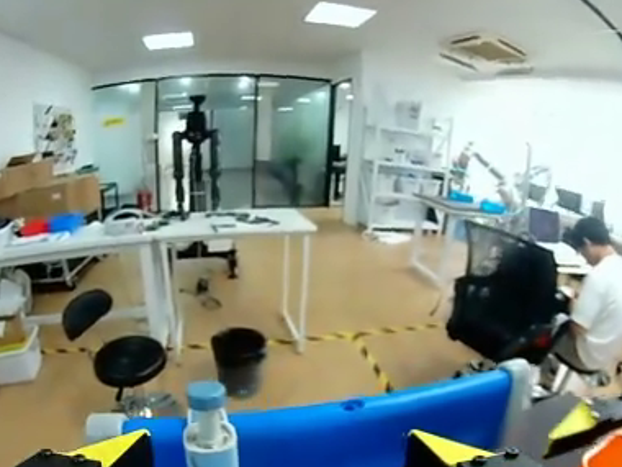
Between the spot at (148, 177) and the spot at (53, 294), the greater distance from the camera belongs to the spot at (148, 177).
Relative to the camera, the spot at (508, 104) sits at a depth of 16 feet.
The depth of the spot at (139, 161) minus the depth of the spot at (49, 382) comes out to 12 feet.
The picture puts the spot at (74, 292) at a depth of 8 feet.
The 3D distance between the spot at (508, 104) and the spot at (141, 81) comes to 19 feet.
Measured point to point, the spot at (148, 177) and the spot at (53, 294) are 10 feet apart.
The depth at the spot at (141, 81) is 16 feet.
